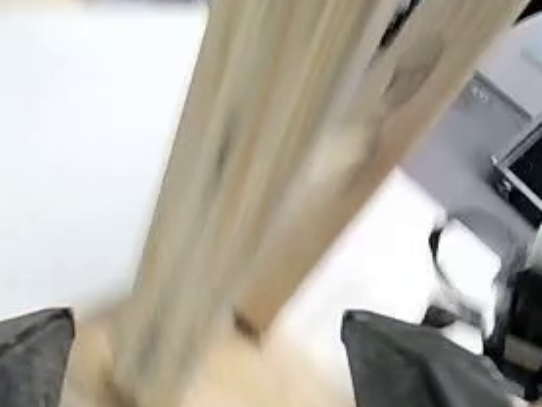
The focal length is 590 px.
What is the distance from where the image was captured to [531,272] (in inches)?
14.84

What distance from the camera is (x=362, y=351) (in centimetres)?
9.1

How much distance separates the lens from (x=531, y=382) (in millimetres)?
385

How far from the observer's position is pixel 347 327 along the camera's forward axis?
9.9 cm
